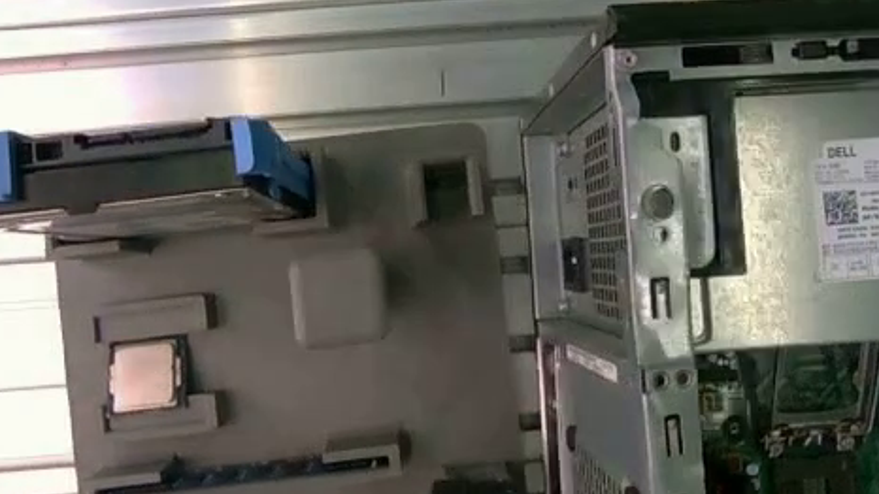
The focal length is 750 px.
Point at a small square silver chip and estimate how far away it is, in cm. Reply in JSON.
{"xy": [148, 368], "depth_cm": 35.7}
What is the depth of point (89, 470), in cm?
36.2
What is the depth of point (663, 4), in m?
0.21
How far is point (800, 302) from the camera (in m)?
0.22
